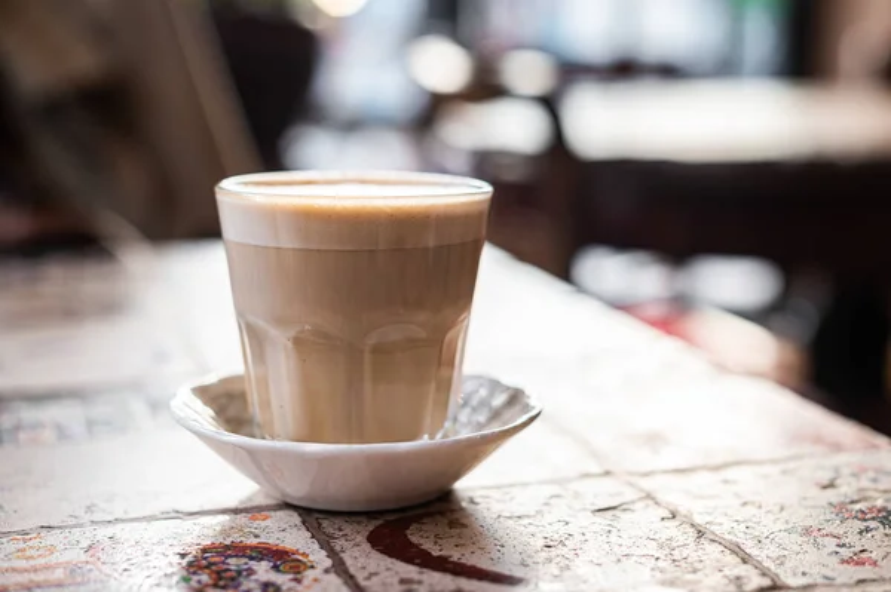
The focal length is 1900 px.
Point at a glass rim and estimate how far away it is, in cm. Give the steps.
Position in the image: (352, 178)
Edges: (216, 187), (489, 184)
Apparent size = √((489 − 216)² + (187 − 184)²) = 273 px
Real size ≈ 9.0 cm
Distance from the camera = focal length × real size ÷ apparent size = 1900 × 9.0 ÷ 273 = 62.6 cm
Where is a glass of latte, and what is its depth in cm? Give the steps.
Position in the image: (351, 297)
Edges: (345, 442), (357, 172)
Apparent size = √((357 − 345)² + (442 − 172)²) = 270 px
Real size ≈ 8.5 cm
Distance from the camera = focal length × real size ÷ apparent size = 1900 × 8.5 ÷ 270 = 59.8 cm
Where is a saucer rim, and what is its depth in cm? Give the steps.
Position in the image: (340, 447)
Edges: (174, 420), (527, 426)
Apparent size = √((527 − 174)² + (426 − 420)²) = 353 px
Real size ≈ 11.0 cm
Distance from the camera = focal length × real size ÷ apparent size = 1900 × 11.0 ÷ 353 = 59.2 cm
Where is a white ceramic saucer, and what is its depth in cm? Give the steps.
Position in the image: (355, 460)
Edges: (177, 422), (527, 425)
Apparent size = √((527 − 177)² + (425 − 422)²) = 350 px
Real size ≈ 10.7 cm
Distance from the camera = focal length × real size ÷ apparent size = 1900 × 10.7 ÷ 350 = 58.1 cm
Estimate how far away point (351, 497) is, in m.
0.582
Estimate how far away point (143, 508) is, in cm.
60.1
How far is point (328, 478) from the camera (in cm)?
57.5
